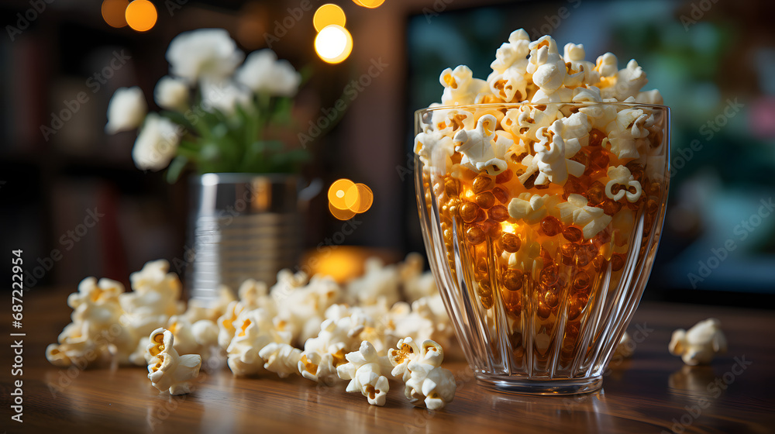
Hey, which is nearer the camera, the flower bouquet or the ridged glass bowl base? the ridged glass bowl base
How far is the ridged glass bowl base seen at (539, 385) from the flower bouquet seen at (212, 109)? No need to be exact. Spell it out. thirty-nine centimetres
Give the depth of the glass bowl of popcorn seen at (542, 210) relative to the camera. No need to be exact. Spell it out. forty-four centimetres
Is the gap between the camera and the metal tin can vase smaller than 30 centimetres? Yes or no? no
which is deeper the surface at (133, 305) or the surface at (518, 342) the surface at (133, 305)
The surface at (146, 289) — depth? No need to be exact. Spell it out. fifty-five centimetres
What depth would a depth sensor at the camera report for the surface at (560, 124)? No need to be exact. Spell it out. forty-three centimetres
